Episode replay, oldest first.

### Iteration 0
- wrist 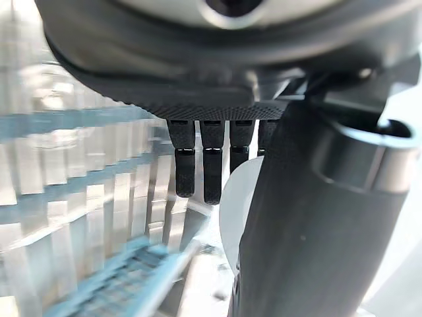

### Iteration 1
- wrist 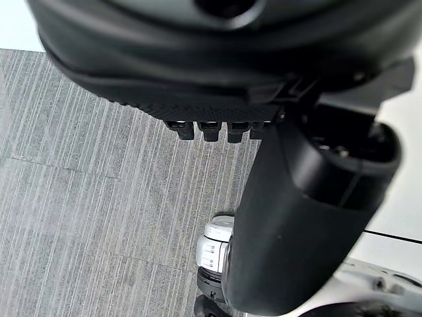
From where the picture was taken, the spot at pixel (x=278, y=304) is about 75 mm away.
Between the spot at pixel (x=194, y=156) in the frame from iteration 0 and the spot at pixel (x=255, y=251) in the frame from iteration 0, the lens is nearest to the spot at pixel (x=255, y=251) in the frame from iteration 0.
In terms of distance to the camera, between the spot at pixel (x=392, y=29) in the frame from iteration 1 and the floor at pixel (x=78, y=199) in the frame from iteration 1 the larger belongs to the floor at pixel (x=78, y=199) in the frame from iteration 1.
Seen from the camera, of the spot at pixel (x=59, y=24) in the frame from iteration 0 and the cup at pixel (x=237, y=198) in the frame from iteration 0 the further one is the cup at pixel (x=237, y=198) in the frame from iteration 0.
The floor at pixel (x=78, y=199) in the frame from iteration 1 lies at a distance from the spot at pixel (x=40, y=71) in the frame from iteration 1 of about 512 mm.
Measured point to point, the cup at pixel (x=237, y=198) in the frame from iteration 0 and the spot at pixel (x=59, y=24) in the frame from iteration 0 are 127 mm apart.
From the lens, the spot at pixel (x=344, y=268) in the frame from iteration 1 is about 118 mm away.
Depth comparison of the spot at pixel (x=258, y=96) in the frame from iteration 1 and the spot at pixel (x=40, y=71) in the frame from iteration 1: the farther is the spot at pixel (x=40, y=71) in the frame from iteration 1.
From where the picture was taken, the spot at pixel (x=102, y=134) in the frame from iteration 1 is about 678 mm away.
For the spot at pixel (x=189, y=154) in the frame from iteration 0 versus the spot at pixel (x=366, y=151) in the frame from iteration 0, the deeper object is the spot at pixel (x=189, y=154) in the frame from iteration 0.
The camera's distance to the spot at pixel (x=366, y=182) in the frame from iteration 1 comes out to 47 mm.
